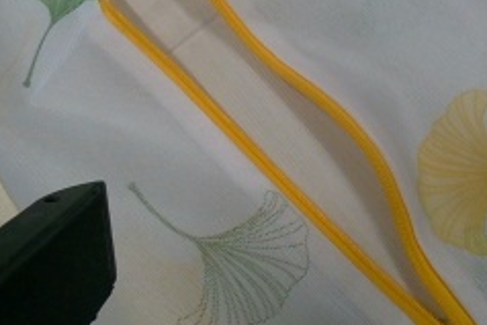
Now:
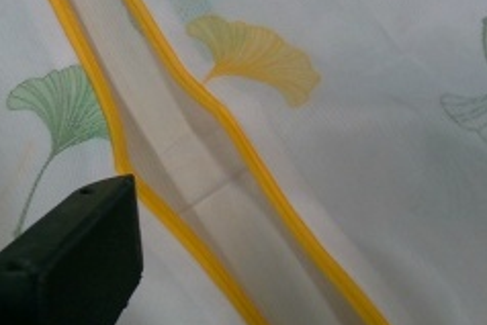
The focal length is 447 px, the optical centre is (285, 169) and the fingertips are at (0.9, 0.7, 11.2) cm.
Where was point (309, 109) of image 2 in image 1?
out of view
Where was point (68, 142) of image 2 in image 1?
[64, 12]
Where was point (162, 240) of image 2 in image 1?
[150, 72]
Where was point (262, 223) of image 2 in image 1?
[232, 57]
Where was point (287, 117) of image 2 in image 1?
out of view
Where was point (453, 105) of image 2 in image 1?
out of view
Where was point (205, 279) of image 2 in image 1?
[187, 102]
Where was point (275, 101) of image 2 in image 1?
out of view
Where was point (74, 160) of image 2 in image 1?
[70, 24]
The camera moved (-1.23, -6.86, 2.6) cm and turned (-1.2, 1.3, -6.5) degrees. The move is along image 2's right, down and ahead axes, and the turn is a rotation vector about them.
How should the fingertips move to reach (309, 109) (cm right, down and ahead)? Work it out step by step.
Same point in image 1: out of view, so can't triangulate
Depth by eye ≈ 15.4 cm
Right of the camera = (x − centre x) × depth ÷ focal length = (309 − 285) × 15.4 ÷ 447 = 0.8 cm
Down from the camera = (y − centre y) × depth ÷ focal length = (109 − 169) × 15.4 ÷ 447 = -2.1 cm
From the fingertips = (right, down, depth) − fingertips = (0.8, -2.1, 15.4) − (0.9, 0.7, 11.2) = (-0.1, -2.8, 4.2) cm
Between the fingers? no
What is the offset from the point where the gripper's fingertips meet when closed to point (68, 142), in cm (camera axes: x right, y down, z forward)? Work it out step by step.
Same point in image 1: (64, 12)
Lens distortion: small
Without the rotation = (64, 12) rotated by (1.2, -1.3, 6.5) degrees = (70, -26)
Shift in y = -26 − 142 = -168 px
Pixels from centre = -26 − 169 = -195 px
Depth = (focal length × move down − pixels from centre × move ahead) ÷ shift = (447 × (-6.86) − (-195) × 2.6) ÷ (-168) = (-3066.42 − (-507)) ÷ (-168) = -2559.42 ÷ (-168) = 15.2 cm
Right of the camera = (x − centre x) × depth ÷ focal length = (68 − 285) × 15.2 ÷ 447 = -7.4 cm
Down from the camera = (y − centre y) × depth ÷ focal length = (142 − 169) × 15.2 ÷ 447 = -0.9 cm
From the fingertips = (right, down, depth) − fingertips = (-7.4, -0.9, 15.2) − (0.9, 0.7, 11.2) = (-8.3, -1.6, 4.0) cm
Between the fingers? no
